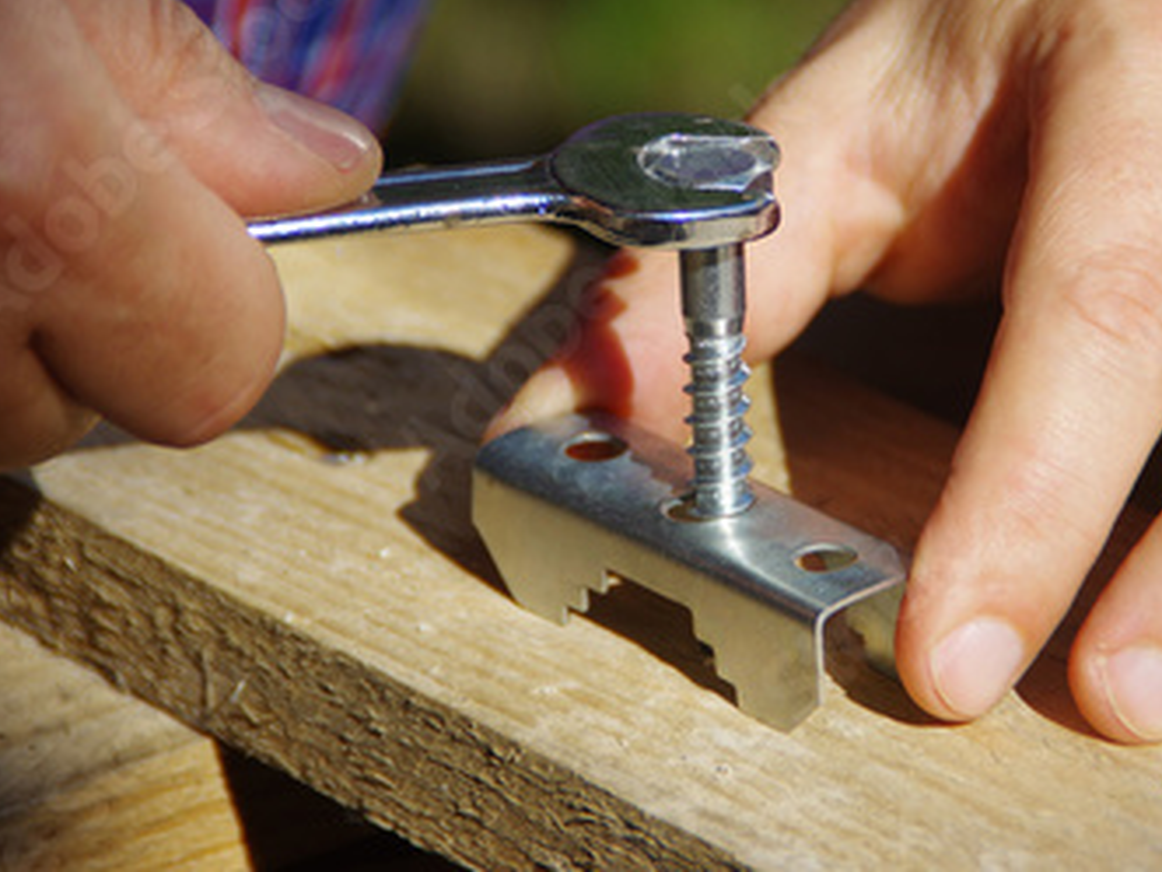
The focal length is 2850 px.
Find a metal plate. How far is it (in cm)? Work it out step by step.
Pixel: (684, 558)
Edges: (477, 467), (890, 642)
Size in the image = √((890 − 477)² + (642 − 467)²) = 449 px
Actual size ≈ 5.3 cm
Distance = focal length × actual size ÷ size in the image = 2850 × 5.3 ÷ 449 = 33.6 cm
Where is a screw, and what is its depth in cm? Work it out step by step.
Pixel: (715, 316)
Edges: (705, 134), (719, 516)
Size in the image = √((719 − 705)² + (516 − 134)²) = 382 px
Actual size ≈ 4.6 cm
Distance = focal length × actual size ÷ size in the image = 2850 × 4.6 ÷ 382 = 34.3 cm
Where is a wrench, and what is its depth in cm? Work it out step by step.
Pixel: (586, 190)
Edges: (250, 225), (775, 162)
Size in the image = √((775 − 250)² + (225 − 162)²) = 529 px
Actual size ≈ 6.3 cm
Distance = focal length × actual size ÷ size in the image = 2850 × 6.3 ÷ 529 = 33.9 cm
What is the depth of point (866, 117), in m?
0.410
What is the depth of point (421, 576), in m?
0.352
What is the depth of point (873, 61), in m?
0.417
